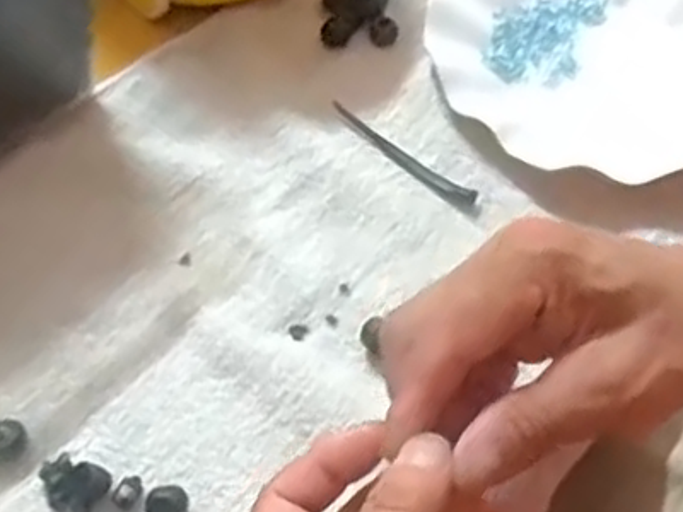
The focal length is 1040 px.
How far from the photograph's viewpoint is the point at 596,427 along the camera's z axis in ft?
1.064

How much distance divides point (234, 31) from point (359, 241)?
153 mm

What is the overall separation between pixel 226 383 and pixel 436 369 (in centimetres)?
13.3

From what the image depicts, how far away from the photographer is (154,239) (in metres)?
0.482

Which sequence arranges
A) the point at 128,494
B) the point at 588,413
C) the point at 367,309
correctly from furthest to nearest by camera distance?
the point at 367,309 > the point at 128,494 > the point at 588,413

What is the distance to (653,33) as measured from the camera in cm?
54.7

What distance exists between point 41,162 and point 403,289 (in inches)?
7.53

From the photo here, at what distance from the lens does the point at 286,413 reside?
426 millimetres

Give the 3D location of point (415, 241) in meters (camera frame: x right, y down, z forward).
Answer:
(0.034, -0.007, 0.478)

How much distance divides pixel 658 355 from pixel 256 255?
0.207 meters

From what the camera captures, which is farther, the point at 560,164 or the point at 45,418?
the point at 560,164

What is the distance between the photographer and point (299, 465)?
1.152ft

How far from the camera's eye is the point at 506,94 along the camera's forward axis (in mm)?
522

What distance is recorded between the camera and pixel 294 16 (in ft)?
1.852

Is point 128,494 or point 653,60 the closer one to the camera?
point 128,494

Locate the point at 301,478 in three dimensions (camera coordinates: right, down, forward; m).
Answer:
(-0.013, 0.073, 0.350)

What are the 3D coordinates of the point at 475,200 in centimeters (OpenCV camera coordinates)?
(6.3, -2.6, 48.9)

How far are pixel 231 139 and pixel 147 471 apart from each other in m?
0.171

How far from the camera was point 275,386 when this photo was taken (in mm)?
434

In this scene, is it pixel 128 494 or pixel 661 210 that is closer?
pixel 128 494

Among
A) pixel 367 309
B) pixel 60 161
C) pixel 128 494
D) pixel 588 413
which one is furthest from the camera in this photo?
pixel 60 161

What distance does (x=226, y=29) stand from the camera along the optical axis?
557mm

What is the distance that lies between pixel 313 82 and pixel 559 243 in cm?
24.6
